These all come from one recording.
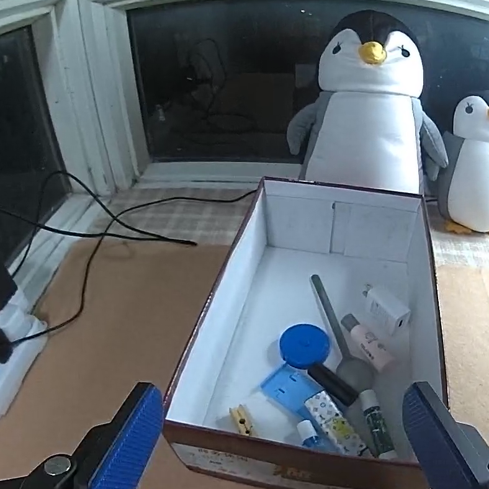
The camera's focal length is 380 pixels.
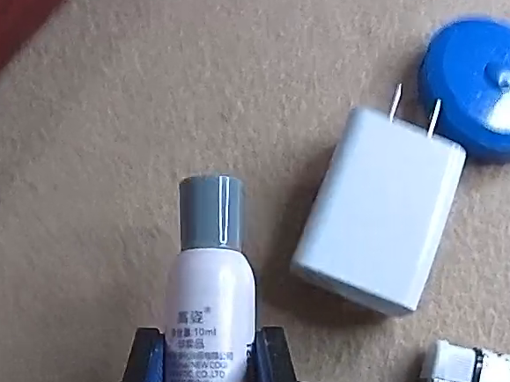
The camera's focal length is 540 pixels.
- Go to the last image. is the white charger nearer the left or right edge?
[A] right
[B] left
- [A]
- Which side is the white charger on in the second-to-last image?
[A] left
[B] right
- [B]
